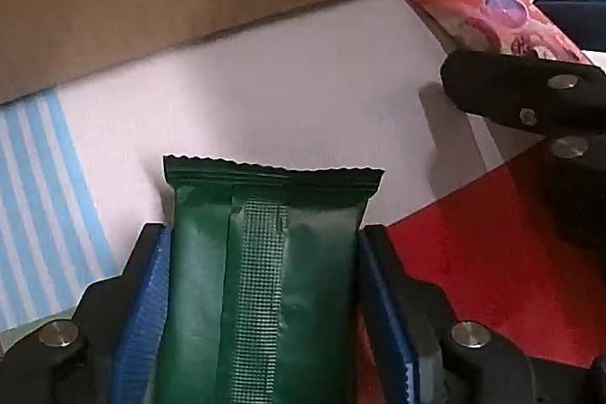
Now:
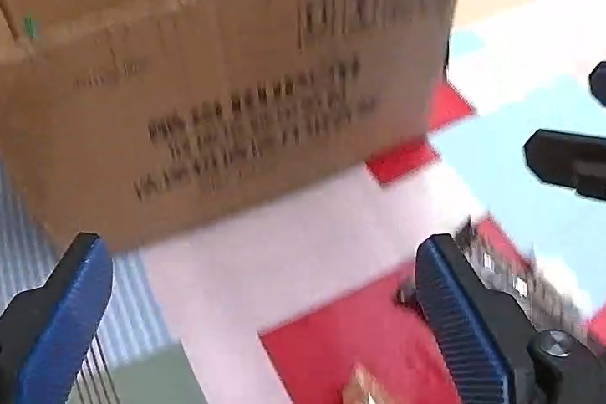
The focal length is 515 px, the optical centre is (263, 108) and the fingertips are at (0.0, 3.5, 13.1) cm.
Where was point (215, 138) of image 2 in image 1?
out of view
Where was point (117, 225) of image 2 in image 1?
[12, 26]
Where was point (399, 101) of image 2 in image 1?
out of view
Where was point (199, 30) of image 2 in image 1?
out of view
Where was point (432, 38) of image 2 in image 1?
out of view
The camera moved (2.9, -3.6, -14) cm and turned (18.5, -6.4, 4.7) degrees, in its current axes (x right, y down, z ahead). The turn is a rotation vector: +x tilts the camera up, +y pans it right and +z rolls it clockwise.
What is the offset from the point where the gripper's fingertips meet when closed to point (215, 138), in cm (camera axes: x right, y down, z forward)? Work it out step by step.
Same point in image 1: out of view, so can't triangulate
Depth by eye ≈ 23.7 cm
Right of the camera = (x - centre x) * depth / focal length = (215 - 263) * 23.7 / 515 = -2.2 cm
Down from the camera = (y - centre y) * depth / focal length = (138 - 108) * 23.7 / 515 = 1.4 cm
Offset = (right, down, depth) - fingertips = (-2.2, 1.4, 23.7) - (0.0, 3.5, 13.1) = (-2.2, -2.1, 10.6) cm
Between the fingers? no
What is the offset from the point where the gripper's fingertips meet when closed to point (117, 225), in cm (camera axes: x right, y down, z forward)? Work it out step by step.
Same point in image 1: (12, 26)
Lens distortion: too large to triangulate
Depth by eye ≈ 25.2 cm
Right of the camera ≈ -7.5 cm
Down from the camera ≈ 6.0 cm
Offset = (right, down, depth) - fingertips = (-7.5, 6.0, 25.2) - (0.0, 3.5, 13.1) = (-7.5, 2.5, 12.1) cm
Between the fingers? no
